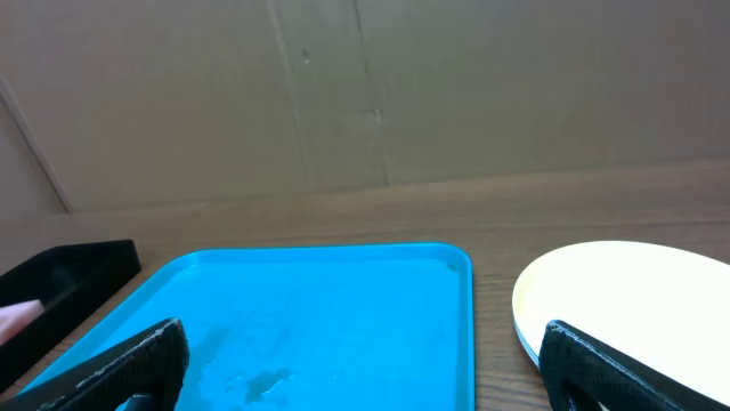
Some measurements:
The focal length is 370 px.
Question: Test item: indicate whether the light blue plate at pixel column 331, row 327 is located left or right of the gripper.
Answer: From what I can see, left.

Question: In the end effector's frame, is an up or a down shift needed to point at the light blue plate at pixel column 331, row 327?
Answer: It's down in the gripper's frame.

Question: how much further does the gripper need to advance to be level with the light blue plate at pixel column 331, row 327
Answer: Approximately 8.3 in.

